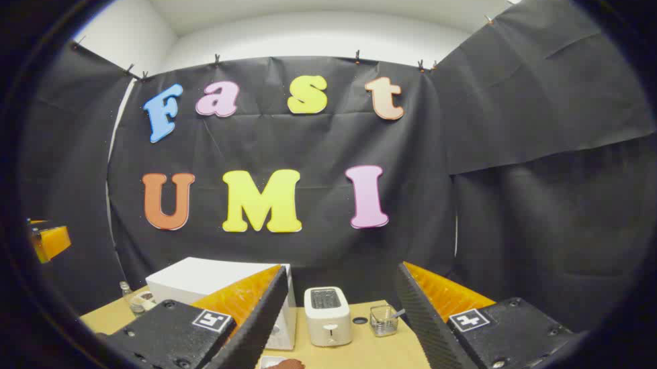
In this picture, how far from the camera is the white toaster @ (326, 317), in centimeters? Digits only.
48.4
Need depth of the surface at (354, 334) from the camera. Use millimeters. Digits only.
556
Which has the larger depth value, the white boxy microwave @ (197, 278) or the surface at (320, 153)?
surface at (320, 153)
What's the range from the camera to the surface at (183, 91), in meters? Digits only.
0.853
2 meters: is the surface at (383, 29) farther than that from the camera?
No
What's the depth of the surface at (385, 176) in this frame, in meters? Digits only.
0.946
